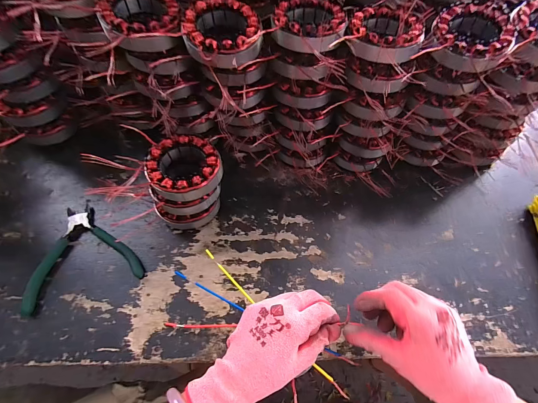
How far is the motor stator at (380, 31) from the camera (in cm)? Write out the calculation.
Opposite edges: (344, 36), (424, 35)
Actual size across the view ≈ 9.3 cm
Size in the image = √((424 - 344)² + (36 - 35)²) = 80 px
Focal length ≈ 270 px
Distance from the camera = focal length · actual size / size in the image = 270 · 9.3 / 80 = 31.4 cm
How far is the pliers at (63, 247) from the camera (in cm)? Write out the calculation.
Opposite edges: (20, 313), (145, 269)
Actual size across the view ≈ 17.8 cm
Size in the image = √((145 - 20)² + (313 - 269)²) = 133 px
Distance from the camera = focal length · actual size / size in the image = 270 · 17.8 / 133 = 36.1 cm
